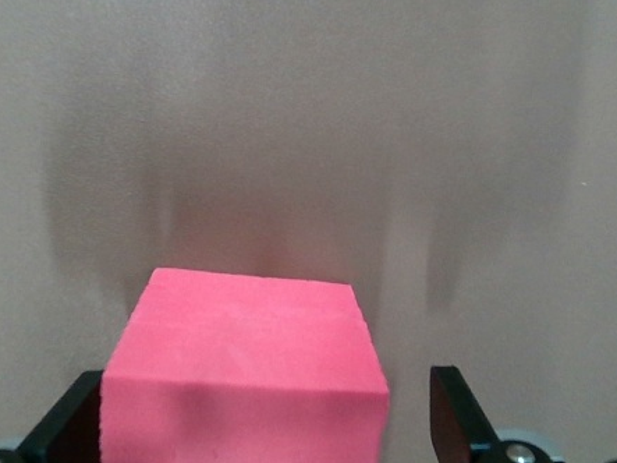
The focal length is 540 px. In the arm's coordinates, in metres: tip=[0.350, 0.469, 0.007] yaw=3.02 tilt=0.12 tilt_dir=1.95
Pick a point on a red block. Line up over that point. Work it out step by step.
Red block: at (248, 402)
Spot straight below the gripper: (271, 357)
Gap right in the picture ≈ -0.004 m
Gap up in the picture ≈ 0.028 m (as if seen from straight overhead; perspective puts the point's pixel below the landing spot)
Picture right, in the arm's axes = (cos(yaw), sin(yaw)) = (cos(3.02), sin(3.02)) = (-0.993, 0.121)
Picture up, in the arm's axes = (-sin(yaw), cos(yaw)) = (-0.121, -0.993)
Move = gap right × picture right + gap up × picture up = -0.004 × (-0.993, 0.121) + 0.028 × (-0.121, -0.993) = (0.001, -0.028) m
Target = tip + move = (0.350, 0.469) + (0.001, -0.028) = (0.351, 0.441) m
Length of the move = √(0.001² + (-0.028)²) = 0.028 m
Already lined up (within 0.02 m)? 0.028 ≥ 0.02, so no
